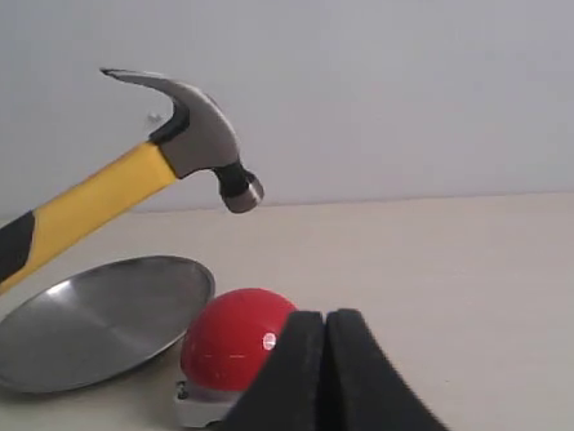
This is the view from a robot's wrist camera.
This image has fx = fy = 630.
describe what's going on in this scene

a hammer with a yellow and black handle is up in the air above a pale tabletop. below it are a round silver dish and a shiny red dome on a light base. dark gripper fingers poke in from the bottom, and there's a plain light wall behind.

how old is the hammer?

i can't tell how old it is from a photo.

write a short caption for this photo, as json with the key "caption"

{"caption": "a hammer hovering over a red dome and a metal dish on a pale table"}

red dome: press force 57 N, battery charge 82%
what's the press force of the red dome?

57 N

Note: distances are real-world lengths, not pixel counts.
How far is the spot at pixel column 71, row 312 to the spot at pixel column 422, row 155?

The distance from the spot at pixel column 71, row 312 to the spot at pixel column 422, row 155 is 40.3 cm.

